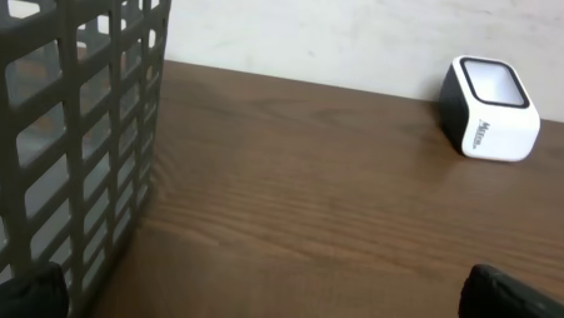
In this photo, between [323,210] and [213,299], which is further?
[323,210]

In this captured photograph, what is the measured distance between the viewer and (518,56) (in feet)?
1.875

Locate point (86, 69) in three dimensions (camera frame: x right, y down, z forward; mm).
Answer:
(-74, -34, 149)

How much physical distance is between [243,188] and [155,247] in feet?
0.336

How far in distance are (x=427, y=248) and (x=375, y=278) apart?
0.211 ft

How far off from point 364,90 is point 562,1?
27.1cm

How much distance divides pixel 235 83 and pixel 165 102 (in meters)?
0.110

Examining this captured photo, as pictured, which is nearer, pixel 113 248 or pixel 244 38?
pixel 113 248

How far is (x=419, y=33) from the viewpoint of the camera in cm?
55.8

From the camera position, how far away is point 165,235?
0.315m

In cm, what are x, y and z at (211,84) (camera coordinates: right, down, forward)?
(-9.6, -10.2, 54.7)

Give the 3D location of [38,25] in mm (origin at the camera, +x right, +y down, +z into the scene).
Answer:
(-72, -39, 114)

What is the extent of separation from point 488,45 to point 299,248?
423 millimetres

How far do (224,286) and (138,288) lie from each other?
0.193ft

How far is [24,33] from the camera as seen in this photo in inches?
4.26

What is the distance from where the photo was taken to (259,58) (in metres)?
0.585

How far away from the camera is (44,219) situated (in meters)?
0.146

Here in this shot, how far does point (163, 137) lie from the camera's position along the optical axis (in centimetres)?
42.4

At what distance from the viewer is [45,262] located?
0.156 metres

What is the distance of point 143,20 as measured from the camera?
0.630ft

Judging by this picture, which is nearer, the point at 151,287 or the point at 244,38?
the point at 151,287

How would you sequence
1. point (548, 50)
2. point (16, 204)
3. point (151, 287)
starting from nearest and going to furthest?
point (16, 204) → point (151, 287) → point (548, 50)

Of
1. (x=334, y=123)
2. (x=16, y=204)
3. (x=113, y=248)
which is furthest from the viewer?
(x=334, y=123)
